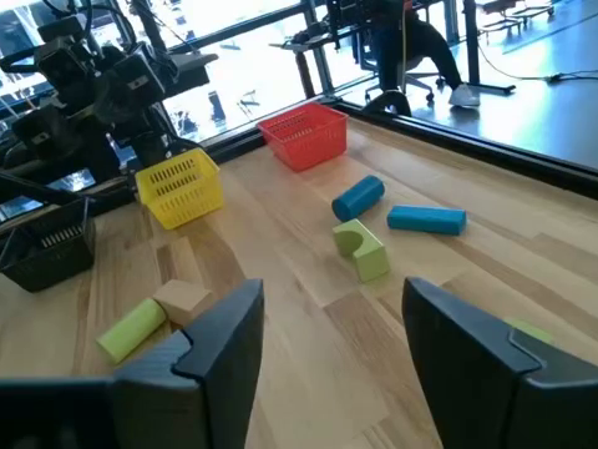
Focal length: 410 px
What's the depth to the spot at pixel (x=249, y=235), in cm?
roughly 50.8 centimeters

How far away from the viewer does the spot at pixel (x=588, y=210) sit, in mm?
roughly 372 millimeters

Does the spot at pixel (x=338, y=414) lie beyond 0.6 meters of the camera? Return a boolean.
false

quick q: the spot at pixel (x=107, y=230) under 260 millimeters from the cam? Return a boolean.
false

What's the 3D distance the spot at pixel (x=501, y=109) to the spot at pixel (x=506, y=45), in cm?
roughly 139.3 centimeters

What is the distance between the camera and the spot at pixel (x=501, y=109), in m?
roughly 2.795 meters

